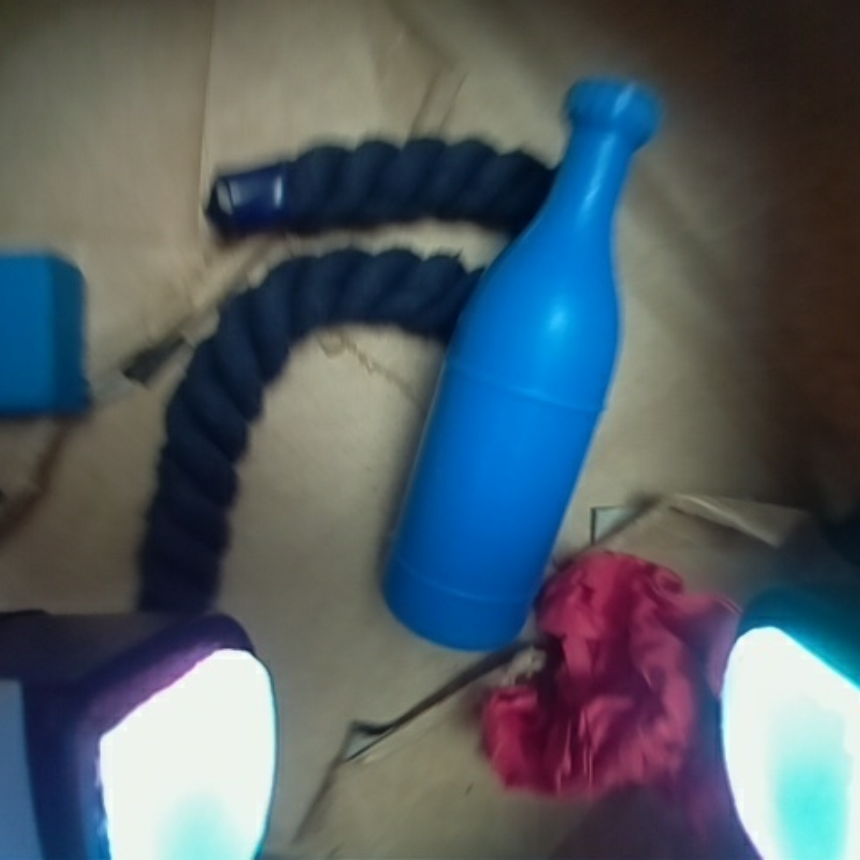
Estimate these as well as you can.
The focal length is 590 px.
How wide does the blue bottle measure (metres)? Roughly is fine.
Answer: about 0.03 m
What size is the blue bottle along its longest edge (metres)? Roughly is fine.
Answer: about 0.11 m
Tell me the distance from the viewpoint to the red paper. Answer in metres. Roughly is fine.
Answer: about 0.13 m
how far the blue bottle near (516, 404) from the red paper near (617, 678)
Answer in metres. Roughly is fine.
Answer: about 0.06 m
